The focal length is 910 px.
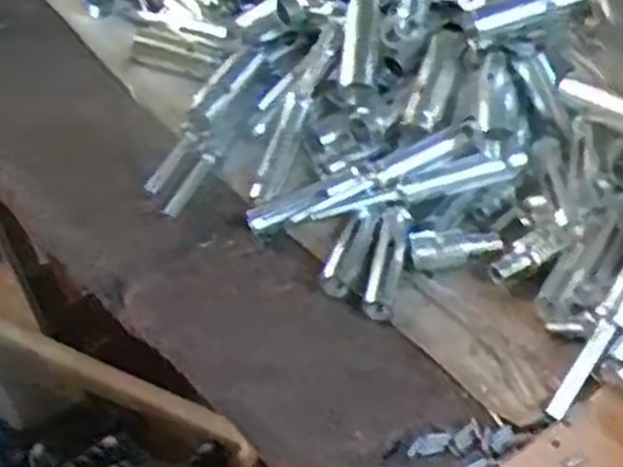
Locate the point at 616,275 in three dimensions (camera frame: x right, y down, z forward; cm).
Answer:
(16.1, 2.2, 47.5)

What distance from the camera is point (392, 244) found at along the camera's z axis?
529mm

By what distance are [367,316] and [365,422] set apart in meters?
0.067

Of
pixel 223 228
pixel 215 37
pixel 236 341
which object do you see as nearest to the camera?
pixel 236 341

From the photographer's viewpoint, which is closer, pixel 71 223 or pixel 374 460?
pixel 374 460

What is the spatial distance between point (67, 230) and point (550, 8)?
1.050 feet

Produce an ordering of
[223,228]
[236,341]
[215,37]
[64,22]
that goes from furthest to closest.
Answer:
[64,22], [215,37], [223,228], [236,341]

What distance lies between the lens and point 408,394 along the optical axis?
46.5 centimetres

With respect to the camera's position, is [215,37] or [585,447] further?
[215,37]

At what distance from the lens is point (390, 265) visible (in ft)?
1.703

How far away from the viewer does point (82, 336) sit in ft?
3.341

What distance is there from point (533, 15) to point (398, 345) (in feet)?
0.711

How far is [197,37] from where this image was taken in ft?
2.126

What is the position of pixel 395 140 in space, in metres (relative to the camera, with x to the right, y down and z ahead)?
(0.053, -0.057, 0.571)

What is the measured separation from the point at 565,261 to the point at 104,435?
40.6 cm

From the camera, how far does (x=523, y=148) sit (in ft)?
1.783

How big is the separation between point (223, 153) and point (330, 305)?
5.56 inches

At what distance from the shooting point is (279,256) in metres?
0.540

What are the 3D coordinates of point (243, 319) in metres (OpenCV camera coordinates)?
(-0.038, 0.048, 0.508)

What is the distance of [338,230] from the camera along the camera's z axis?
538 millimetres

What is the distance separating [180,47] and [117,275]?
0.630 feet

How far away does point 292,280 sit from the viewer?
0.530 meters

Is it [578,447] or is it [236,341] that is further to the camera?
[236,341]
